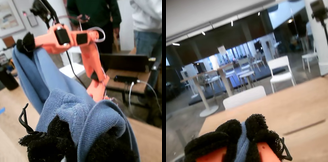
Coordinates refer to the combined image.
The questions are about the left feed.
How far away does point 16,142 sit from the point where this was shot? Tell me briefly.
Looks like 18.8 inches.

How far away does point 3,96 sit from the point where this was shot? Tell me briefly.
Looks like 33.0 inches.

How far away does point 18,96 sit from the point where this was shot? Tell me briefly.
Looks like 30.8 inches.

How far away does point 156,104 sit from the point where this was shot? Tell me briefly.
Looks like 49.9 inches.

How far away does point 130,72 sit from the point where this was shot? Tell me briefly.
Looks like 31.9 inches.

How far away does point 137,111 sit from the point where this was shot? Tell me briefly.
Looks like 49.9 inches.

camera to point 120,85 distance pls
Tell me briefly.
Close to 28.5 inches.

